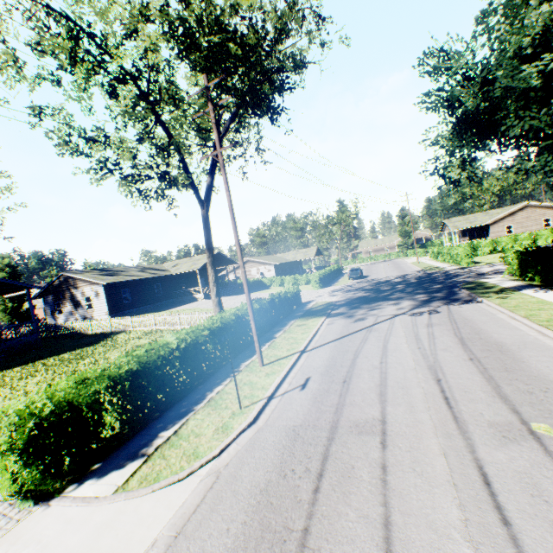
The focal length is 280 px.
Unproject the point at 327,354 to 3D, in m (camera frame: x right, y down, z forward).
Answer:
(2.13, 3.30, 11.67)

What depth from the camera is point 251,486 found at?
5273 millimetres

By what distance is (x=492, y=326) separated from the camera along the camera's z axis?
11.3 metres

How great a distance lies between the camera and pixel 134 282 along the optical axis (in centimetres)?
3328

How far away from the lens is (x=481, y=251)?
39188mm

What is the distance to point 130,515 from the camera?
5.10 meters

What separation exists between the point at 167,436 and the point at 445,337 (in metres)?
10.5

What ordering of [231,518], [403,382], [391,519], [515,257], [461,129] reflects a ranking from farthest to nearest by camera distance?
[515,257] → [461,129] → [403,382] → [231,518] → [391,519]

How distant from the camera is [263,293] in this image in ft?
126

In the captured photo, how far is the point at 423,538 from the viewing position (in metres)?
3.79

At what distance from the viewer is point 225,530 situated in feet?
14.6

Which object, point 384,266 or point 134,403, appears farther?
point 384,266

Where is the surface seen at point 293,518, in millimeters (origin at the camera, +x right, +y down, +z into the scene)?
(271, 3900, 4449)

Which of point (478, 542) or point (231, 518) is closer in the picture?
point (478, 542)

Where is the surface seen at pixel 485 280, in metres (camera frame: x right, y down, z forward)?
(15.59, 0.29, 20.66)

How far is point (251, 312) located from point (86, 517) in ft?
23.9

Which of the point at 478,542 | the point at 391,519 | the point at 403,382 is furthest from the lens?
the point at 403,382

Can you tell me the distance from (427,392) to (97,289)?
32469 mm

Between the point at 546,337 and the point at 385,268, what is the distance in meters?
41.9

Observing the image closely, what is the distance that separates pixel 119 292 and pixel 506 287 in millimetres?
34979

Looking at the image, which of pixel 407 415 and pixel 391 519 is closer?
pixel 391 519

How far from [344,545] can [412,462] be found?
79.8 inches

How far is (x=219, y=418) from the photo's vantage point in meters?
7.88
